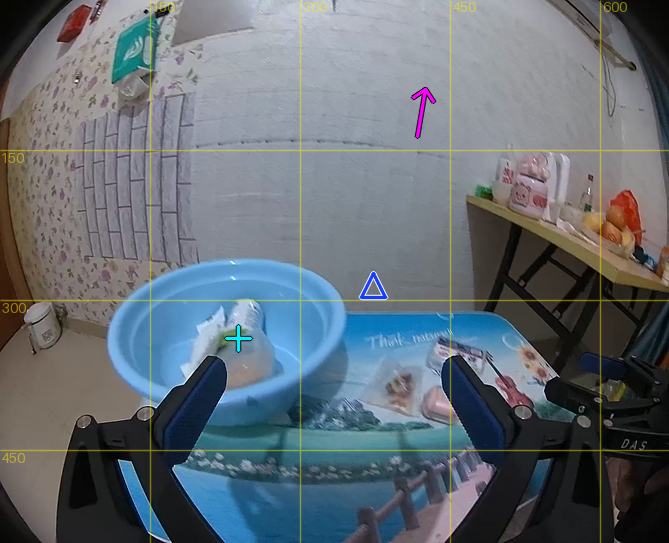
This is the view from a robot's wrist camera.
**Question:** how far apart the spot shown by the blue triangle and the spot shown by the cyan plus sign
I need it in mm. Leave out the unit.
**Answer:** 668

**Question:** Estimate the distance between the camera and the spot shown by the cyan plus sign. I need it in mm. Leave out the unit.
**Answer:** 265

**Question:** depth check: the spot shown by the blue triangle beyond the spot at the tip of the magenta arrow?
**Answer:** Yep

